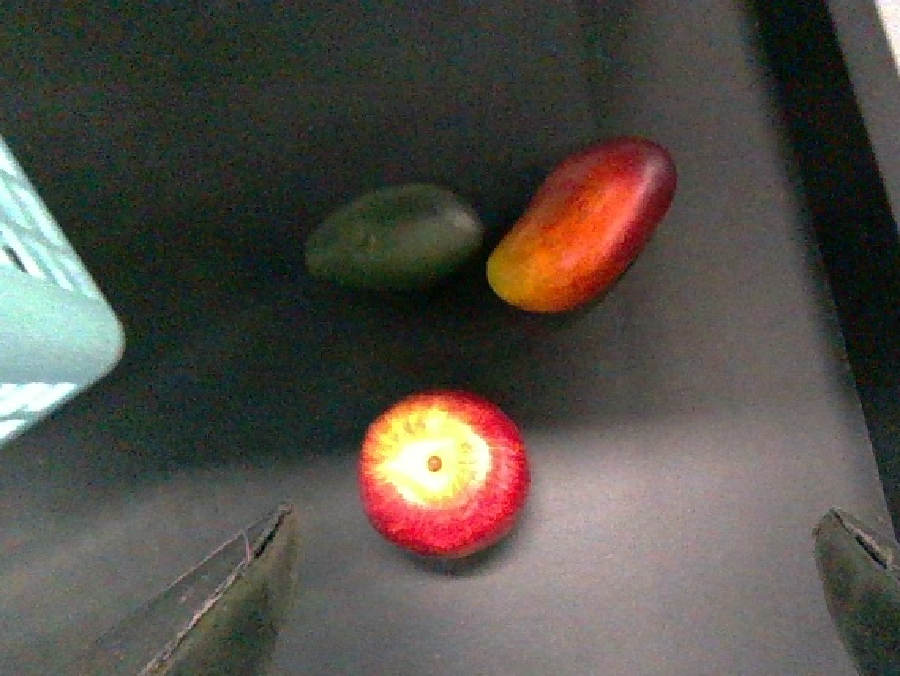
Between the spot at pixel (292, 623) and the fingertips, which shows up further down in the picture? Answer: In the picture, the spot at pixel (292, 623) appears further down.
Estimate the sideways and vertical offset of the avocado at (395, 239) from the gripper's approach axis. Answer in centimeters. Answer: The gripper should go 6.7 centimeters left and 2.9 centimeters down.
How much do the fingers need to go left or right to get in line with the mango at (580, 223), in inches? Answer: Best guess: 1.2 inches right.
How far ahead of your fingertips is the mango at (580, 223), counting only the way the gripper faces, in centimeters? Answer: 25.1 centimeters or so.
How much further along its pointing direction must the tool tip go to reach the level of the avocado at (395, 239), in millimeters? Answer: It's 250 millimeters.
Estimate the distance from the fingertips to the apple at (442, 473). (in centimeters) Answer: I estimate 17.5 centimeters.
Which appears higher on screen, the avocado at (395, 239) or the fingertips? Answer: The avocado at (395, 239) is higher in the picture.
